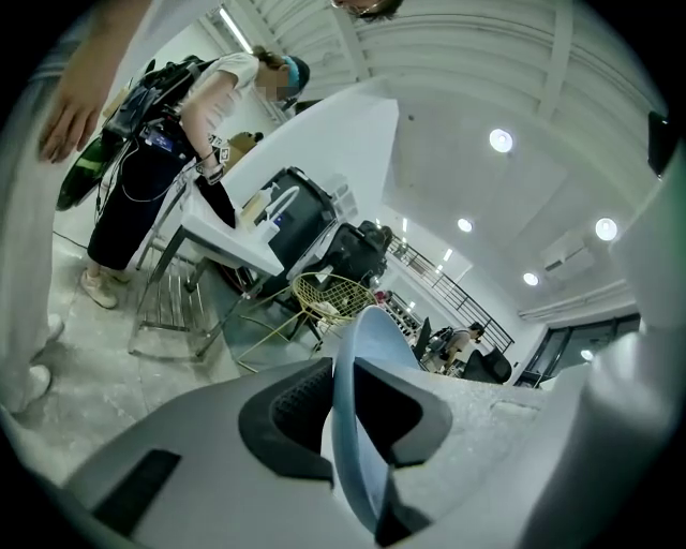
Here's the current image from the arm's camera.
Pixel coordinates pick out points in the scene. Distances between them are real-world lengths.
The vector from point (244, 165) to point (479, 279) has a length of 7.43 metres.
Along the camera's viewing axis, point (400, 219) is 6.84 metres out.
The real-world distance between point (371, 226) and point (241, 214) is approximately 0.93 metres.
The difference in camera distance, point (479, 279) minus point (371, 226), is 3.91 metres.
